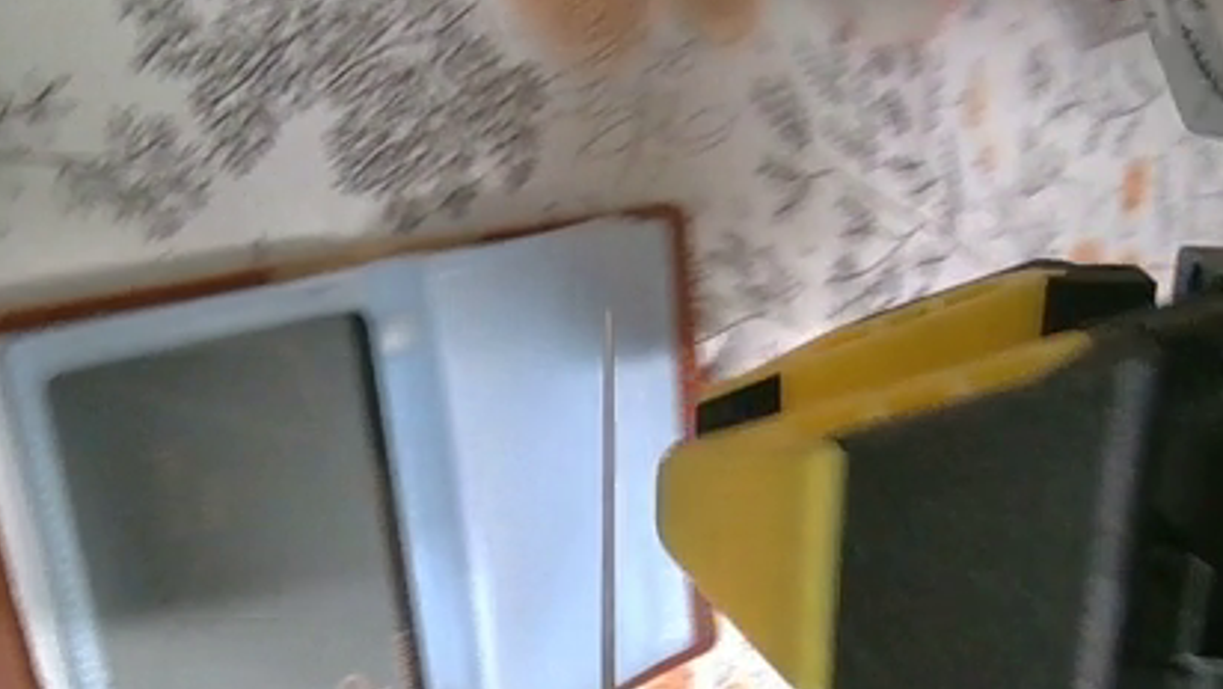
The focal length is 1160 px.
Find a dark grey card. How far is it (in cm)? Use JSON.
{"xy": [224, 461], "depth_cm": 17.3}
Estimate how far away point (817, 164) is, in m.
0.28
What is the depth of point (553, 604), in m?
0.23
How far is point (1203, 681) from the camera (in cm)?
14.3
